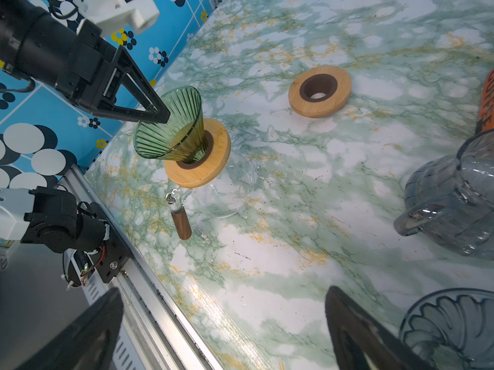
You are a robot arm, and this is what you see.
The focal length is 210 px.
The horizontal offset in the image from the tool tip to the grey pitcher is 20.9 cm to the right.
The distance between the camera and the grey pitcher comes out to 18.5 cm.
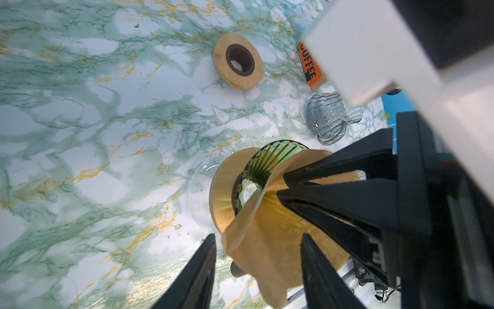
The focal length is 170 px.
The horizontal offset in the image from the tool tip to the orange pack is 15.3 cm to the right.
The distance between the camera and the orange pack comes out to 43.5 cm.
